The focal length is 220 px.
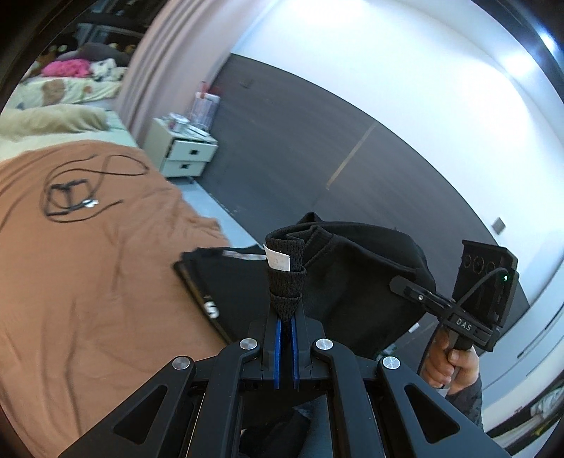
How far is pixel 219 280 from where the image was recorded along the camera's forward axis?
1.404 feet

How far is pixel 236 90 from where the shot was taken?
4.074 feet

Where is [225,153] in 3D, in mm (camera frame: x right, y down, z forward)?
(-441, -650, 1429)

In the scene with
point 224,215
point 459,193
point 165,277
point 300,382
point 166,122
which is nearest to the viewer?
point 300,382

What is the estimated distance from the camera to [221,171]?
148.3cm

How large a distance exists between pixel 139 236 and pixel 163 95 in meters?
1.221

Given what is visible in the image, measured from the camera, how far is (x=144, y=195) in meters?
0.563

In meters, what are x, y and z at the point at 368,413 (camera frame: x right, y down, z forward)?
(0.023, 0.046, 0.041)

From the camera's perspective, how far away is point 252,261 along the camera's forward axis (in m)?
0.539

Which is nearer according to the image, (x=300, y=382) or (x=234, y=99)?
(x=300, y=382)

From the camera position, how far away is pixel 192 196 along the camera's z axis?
1460 mm

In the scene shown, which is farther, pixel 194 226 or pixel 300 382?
pixel 194 226

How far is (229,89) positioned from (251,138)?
47.1 centimetres

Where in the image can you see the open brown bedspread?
(88, 299)

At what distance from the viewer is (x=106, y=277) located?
0.334 metres

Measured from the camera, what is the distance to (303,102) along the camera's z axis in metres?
1.111

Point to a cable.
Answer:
[71,190]

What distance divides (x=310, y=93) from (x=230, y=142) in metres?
0.660

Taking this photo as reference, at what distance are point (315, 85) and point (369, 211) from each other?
2.754 feet
